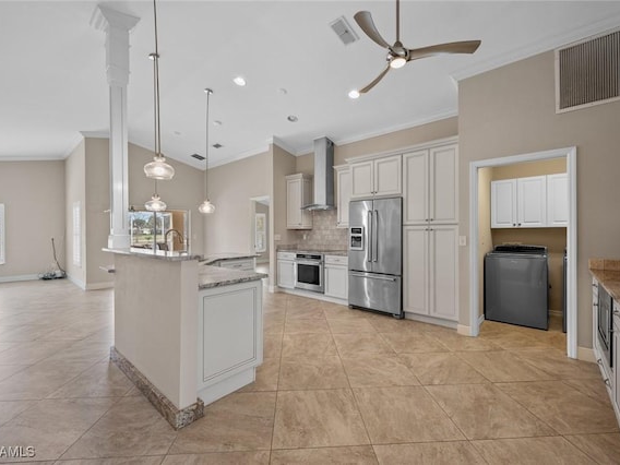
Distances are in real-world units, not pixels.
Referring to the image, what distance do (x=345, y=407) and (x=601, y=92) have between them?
12.1ft

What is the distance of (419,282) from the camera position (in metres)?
4.09

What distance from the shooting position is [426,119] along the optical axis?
15.2 feet

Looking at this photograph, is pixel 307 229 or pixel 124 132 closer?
pixel 124 132

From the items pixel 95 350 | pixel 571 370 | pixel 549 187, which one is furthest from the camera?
pixel 549 187

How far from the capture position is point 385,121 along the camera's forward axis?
16.2 feet

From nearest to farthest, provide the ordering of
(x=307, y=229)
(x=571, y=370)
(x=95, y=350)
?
1. (x=571, y=370)
2. (x=95, y=350)
3. (x=307, y=229)

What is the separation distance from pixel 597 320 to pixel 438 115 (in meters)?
3.32

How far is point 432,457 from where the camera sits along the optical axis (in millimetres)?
1640

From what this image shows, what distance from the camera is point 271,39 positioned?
3.44m

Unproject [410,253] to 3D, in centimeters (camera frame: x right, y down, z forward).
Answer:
(147, 31, 417)

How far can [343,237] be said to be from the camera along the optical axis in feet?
19.1

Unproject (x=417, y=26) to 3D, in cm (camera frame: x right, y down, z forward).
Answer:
(111, -213, 296)

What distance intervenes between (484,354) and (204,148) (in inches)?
276

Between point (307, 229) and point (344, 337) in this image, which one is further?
point (307, 229)

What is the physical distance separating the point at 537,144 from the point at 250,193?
18.2 ft

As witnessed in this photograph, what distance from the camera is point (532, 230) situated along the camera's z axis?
441 cm

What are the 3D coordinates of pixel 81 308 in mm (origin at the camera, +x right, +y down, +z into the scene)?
(-3957, 1314, 4920)

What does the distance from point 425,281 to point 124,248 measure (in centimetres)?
374

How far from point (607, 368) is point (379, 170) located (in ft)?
10.8

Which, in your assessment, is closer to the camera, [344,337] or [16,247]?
[344,337]

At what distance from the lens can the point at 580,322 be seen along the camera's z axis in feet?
9.42

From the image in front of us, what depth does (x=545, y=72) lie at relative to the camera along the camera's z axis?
3.03m
